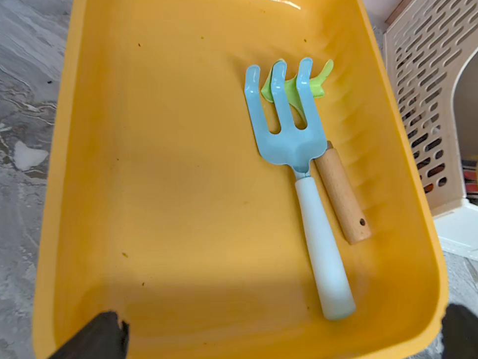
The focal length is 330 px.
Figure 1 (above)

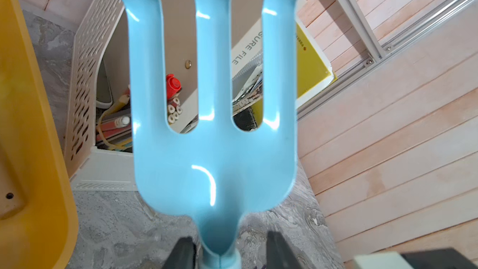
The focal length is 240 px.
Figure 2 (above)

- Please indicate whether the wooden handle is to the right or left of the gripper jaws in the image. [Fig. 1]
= right
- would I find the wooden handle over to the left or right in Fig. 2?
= left
